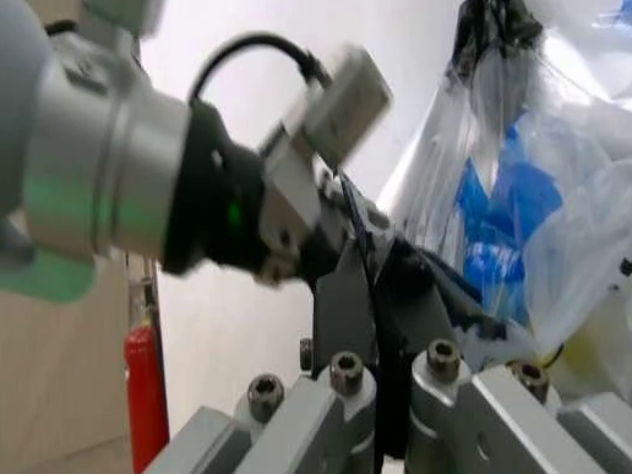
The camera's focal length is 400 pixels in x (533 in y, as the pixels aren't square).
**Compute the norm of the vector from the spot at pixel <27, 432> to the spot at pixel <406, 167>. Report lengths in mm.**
1925 millimetres

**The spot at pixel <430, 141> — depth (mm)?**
398 millimetres

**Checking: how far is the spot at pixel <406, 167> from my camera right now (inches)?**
15.9 inches

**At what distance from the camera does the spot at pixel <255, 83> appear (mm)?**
668 millimetres

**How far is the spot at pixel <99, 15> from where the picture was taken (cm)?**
16.4 centimetres

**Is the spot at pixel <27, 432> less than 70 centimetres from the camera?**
No

